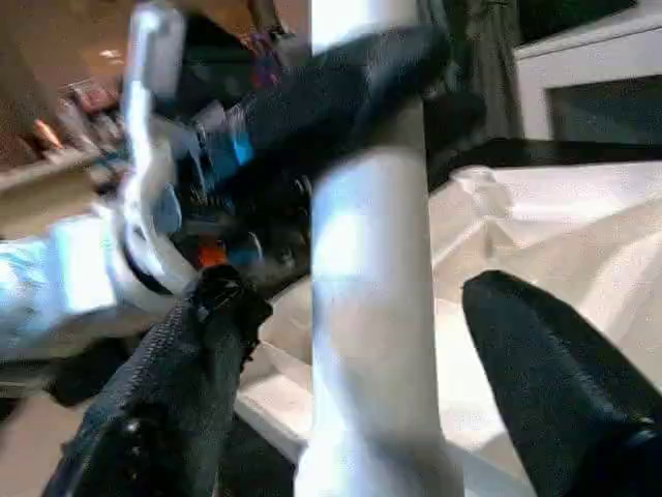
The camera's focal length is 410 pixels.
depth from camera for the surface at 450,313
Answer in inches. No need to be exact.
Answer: I'd estimate 16 inches.
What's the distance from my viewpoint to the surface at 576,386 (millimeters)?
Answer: Its depth is about 69 millimeters.
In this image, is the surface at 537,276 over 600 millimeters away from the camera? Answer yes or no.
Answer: No.
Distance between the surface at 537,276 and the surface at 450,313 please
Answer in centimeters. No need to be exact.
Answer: Roughly 11 centimeters in a straight line.
